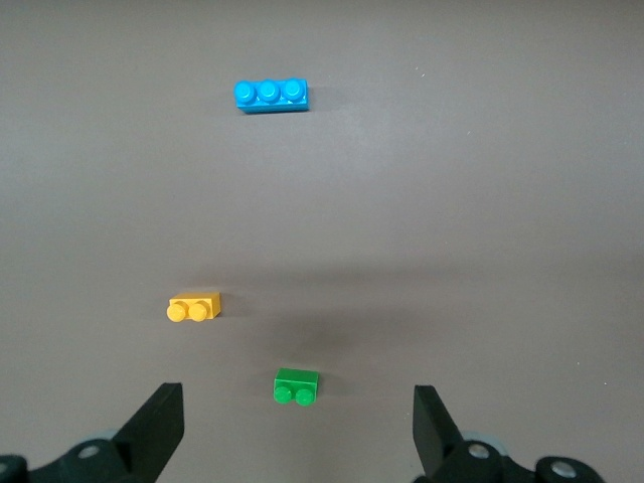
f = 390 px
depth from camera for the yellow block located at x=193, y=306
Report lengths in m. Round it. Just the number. 0.55
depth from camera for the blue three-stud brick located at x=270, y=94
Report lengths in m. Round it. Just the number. 0.50
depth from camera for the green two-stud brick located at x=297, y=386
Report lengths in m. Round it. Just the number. 0.57
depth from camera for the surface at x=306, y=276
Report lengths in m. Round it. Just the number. 0.58
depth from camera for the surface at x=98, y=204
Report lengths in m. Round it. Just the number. 0.58
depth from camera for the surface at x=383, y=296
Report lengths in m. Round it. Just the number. 0.58
